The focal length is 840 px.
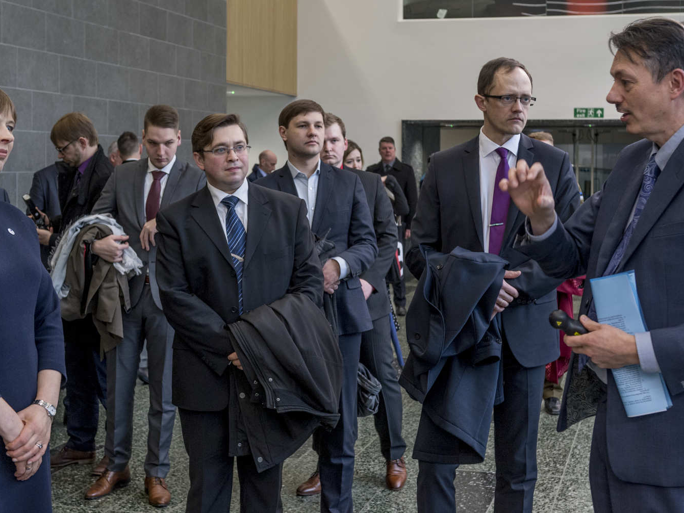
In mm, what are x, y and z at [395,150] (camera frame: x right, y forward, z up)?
(843, 13344, 1671)

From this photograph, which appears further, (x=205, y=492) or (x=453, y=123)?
(x=453, y=123)

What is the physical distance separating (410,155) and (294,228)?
11.1 m

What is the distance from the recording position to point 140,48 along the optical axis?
877 cm

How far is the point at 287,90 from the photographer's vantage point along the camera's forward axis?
1391 centimetres

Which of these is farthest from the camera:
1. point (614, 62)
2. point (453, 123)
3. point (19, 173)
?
point (453, 123)

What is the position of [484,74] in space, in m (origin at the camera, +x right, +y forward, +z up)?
(0.52, 3.12, 0.67)

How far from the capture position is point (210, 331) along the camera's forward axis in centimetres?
274

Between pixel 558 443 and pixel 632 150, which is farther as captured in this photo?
pixel 558 443

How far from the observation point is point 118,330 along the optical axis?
4.05m

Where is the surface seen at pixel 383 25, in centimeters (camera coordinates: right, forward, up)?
(68, 1378, 377)

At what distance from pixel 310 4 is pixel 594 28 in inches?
179

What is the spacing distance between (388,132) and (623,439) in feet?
40.0

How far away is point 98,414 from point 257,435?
2.58m

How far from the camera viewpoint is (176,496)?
13.1ft

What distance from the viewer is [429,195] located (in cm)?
319

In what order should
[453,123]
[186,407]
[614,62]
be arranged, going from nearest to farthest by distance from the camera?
[614,62], [186,407], [453,123]

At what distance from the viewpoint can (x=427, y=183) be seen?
321 cm

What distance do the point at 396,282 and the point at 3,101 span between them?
643cm

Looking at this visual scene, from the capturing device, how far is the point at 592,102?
1314 cm

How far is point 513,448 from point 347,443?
725 millimetres

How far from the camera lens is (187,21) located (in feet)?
32.0

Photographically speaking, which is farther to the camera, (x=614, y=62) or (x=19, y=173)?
(x=19, y=173)
